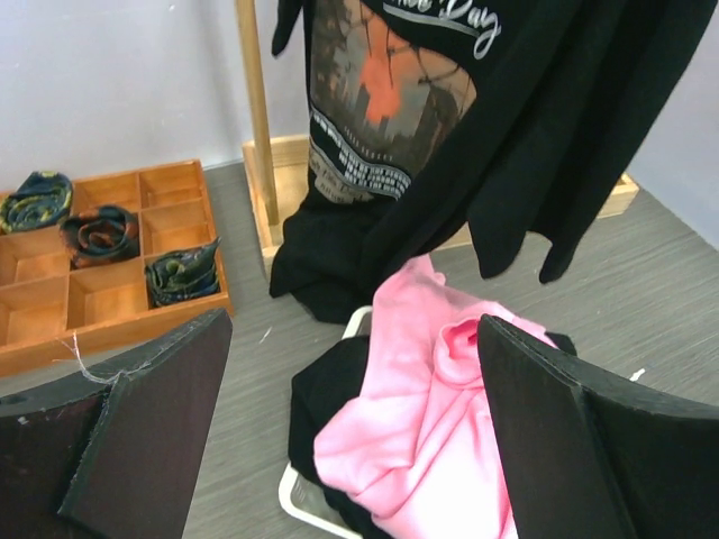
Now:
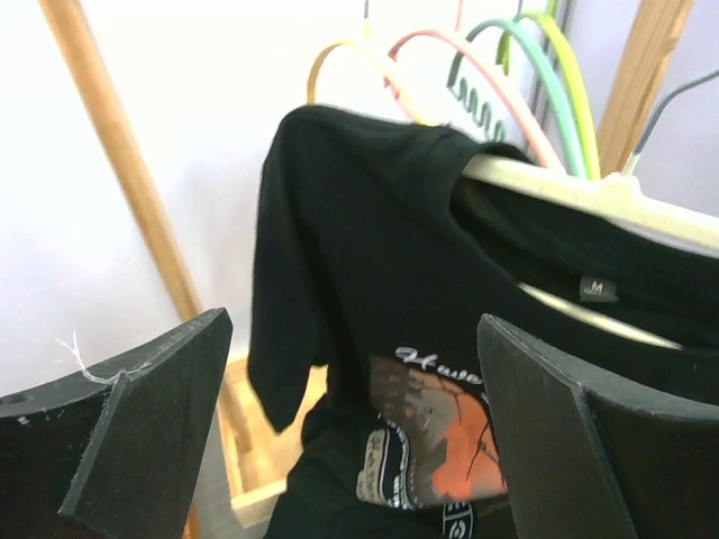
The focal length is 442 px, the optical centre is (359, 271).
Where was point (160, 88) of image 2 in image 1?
out of view
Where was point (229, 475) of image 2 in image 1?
[260, 232]
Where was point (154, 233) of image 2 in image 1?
out of view
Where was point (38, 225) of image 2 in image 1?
out of view
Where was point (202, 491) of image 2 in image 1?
[230, 251]
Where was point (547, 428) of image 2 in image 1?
on the gripper
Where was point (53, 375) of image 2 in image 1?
[87, 126]
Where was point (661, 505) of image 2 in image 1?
on the gripper
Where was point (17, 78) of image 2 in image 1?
out of view
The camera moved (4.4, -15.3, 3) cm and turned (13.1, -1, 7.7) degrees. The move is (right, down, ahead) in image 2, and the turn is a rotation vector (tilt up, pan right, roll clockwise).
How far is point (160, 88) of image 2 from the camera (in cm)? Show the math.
Match in image 1: out of view, so can't triangulate
Estimated depth ≈ 49.1 cm
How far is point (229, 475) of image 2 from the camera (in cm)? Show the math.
Match in image 1: (260, 232)
Lens distortion: small
Without the rotation = (260, 232) rotated by (-13.1, 1, -7.7) degrees = (270, 346)
Parallax in y = 346 - 475 = -129 px
Pixels from centre = 346 - 271 = 75 px
Depth = (focal length × move down - pixels from centre × move ahead) / parallax = (442 × (-15.3) - 75 × 3) / (-129) = (-6762.6 - 225) / (-129) = -6987.6 / (-129) = 54.2 cm
